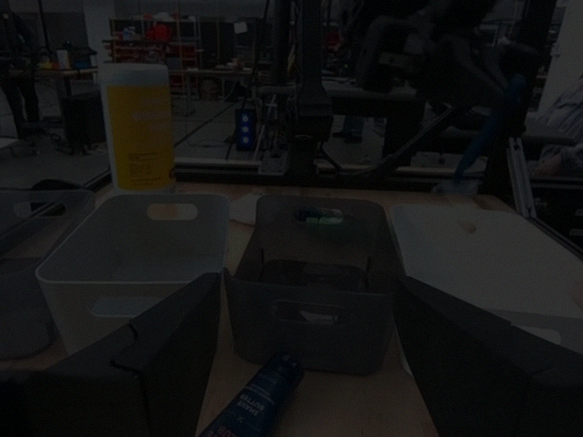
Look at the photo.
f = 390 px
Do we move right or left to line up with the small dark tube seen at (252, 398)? left
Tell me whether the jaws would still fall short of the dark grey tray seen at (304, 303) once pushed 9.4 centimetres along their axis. yes
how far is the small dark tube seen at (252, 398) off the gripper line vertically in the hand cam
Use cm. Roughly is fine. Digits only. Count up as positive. -15
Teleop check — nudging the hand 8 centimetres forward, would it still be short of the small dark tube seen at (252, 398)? yes
